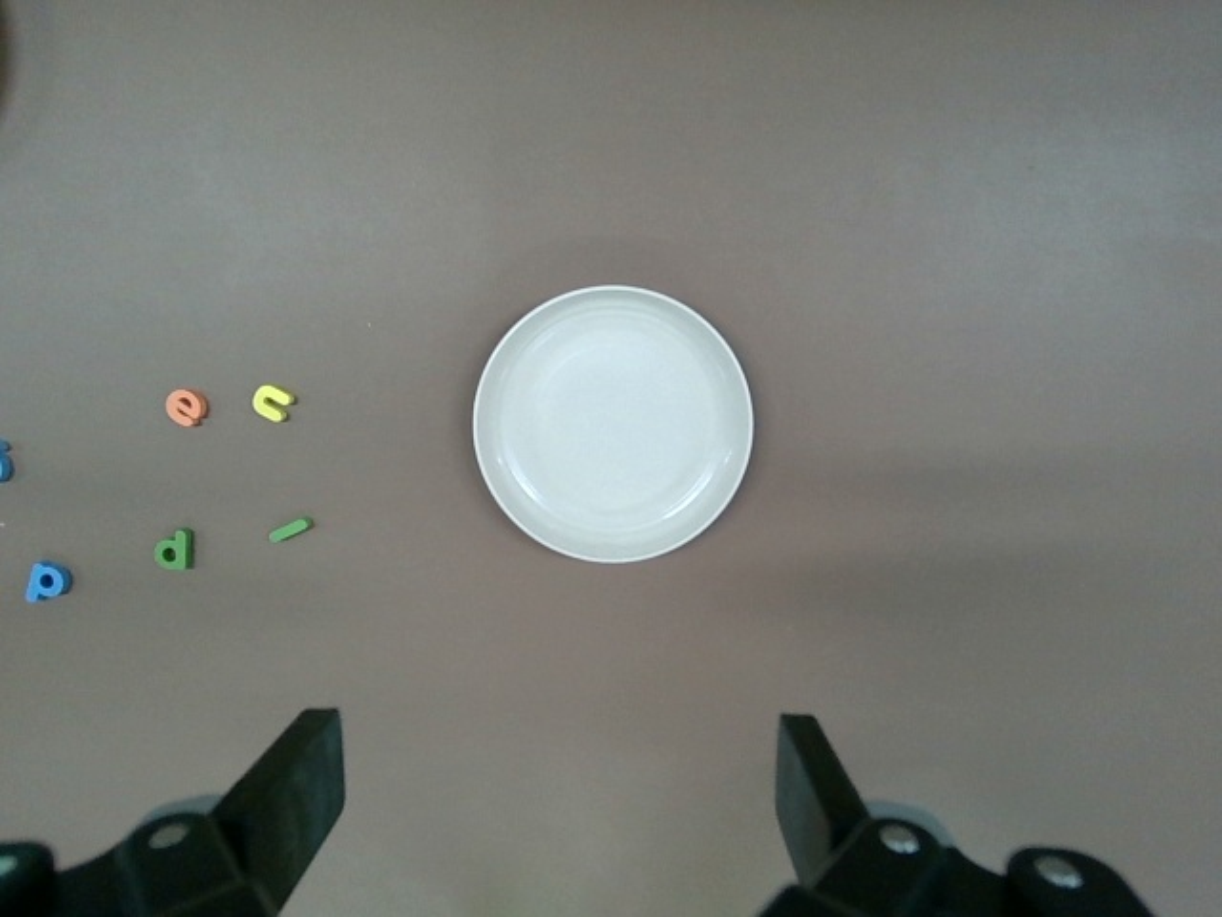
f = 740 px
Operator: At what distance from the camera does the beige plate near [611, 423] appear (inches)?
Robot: Around 21.4 in.
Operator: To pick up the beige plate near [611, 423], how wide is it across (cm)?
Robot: Around 19.9 cm.
